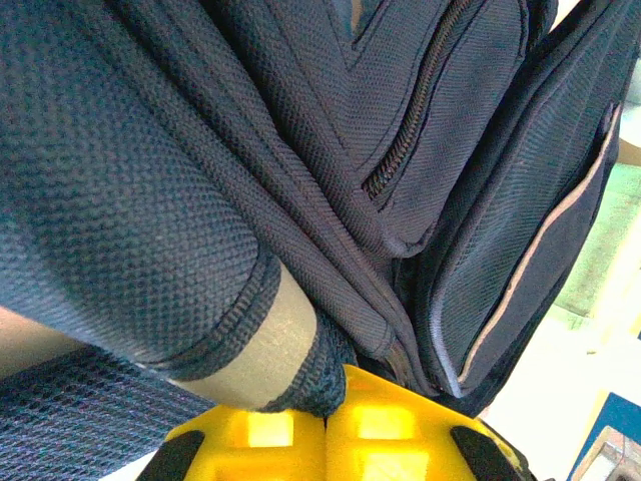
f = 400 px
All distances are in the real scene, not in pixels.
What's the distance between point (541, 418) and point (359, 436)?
Straight line: 82.0 cm.
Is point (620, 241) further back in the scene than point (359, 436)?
Yes
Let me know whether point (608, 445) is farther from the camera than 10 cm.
Yes
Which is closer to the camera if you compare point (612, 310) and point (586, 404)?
Point (612, 310), by the look of it.
